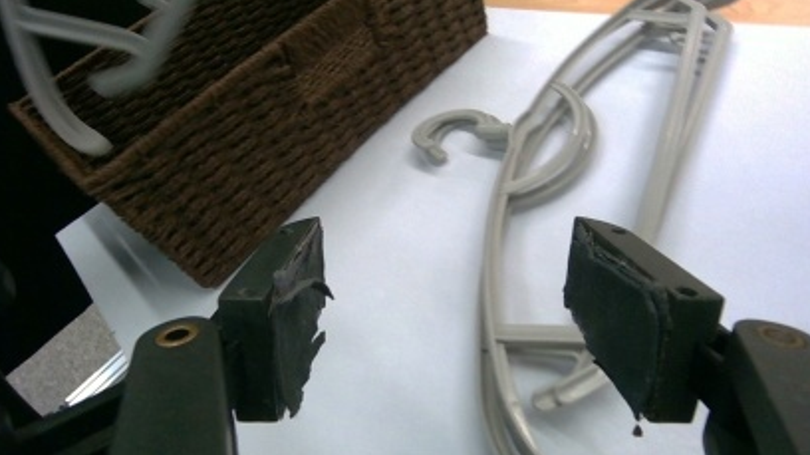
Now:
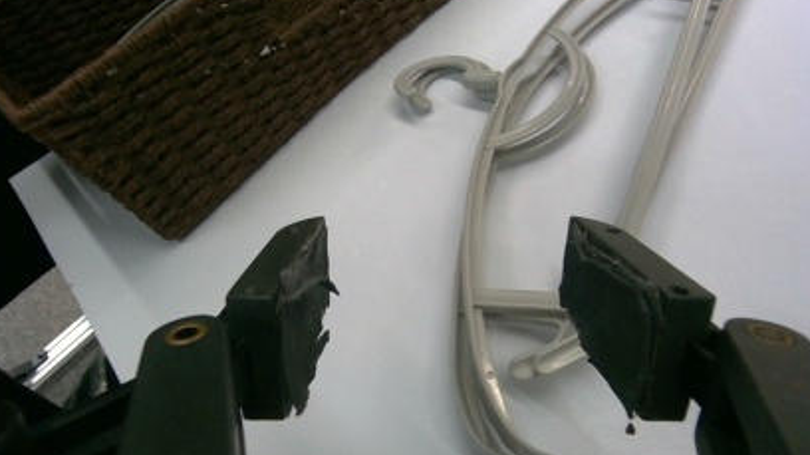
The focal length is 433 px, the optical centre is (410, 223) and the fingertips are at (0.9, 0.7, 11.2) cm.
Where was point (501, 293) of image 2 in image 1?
[521, 328]
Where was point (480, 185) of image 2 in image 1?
[497, 227]
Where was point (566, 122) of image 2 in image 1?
[573, 168]
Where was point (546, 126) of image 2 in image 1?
[555, 172]
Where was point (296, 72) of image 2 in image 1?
[322, 130]
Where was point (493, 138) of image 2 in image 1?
[506, 184]
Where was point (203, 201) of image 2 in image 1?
[238, 251]
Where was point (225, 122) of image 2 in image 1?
[259, 178]
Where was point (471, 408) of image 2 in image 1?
[498, 437]
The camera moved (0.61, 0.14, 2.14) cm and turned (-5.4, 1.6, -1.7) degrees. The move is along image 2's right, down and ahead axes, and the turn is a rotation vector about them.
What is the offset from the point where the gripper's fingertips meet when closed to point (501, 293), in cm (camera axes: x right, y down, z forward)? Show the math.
Same point in image 1: (521, 328)
Lens distortion: small
Corrected for the turn = (521, 328) rotated by (5.4, -1.6, 1.7) degrees = (504, 288)
Shift in y = 288 - 293 = -5 px, too small to triangulate
Depth by eye ≈ 21.1 cm
Right of the camera = (x - centre x) · depth / focal length = (501 - 410) · 21.1 / 433 = 4.4 cm
Down from the camera = (y - centre y) · depth / focal length = (293 - 223) · 21.1 / 433 = 3.4 cm
From the fingertips = (right, down, depth) - fingertips = (4.4, 3.4, 21.1) - (0.9, 0.7, 11.2) = (3.5, 2.7, 9.9) cm
Between the fingers? no
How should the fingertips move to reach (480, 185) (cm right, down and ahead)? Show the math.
Same point in image 1: (497, 227)
Lens distortion: small
Corrected for the turn = (497, 227) rotated by (5.4, -1.6, 1.7) degrees = (485, 189)
Shift in x = 485 - 480 = 5 px, too small to triangulate
Depth by eye ≈ 25.0 cm
Right of the camera = (x - centre x) · depth / focal length = (480 - 410) · 25.0 / 433 = 4.0 cm
Down from the camera = (y - centre y) · depth / focal length = (185 - 223) · 25.0 / 433 = -2.2 cm
From the fingertips = (right, down, depth) - fingertips = (4.0, -2.2, 25.0) - (0.9, 0.7, 11.2) = (3.1, -2.9, 13.8) cm
Between the fingers? no
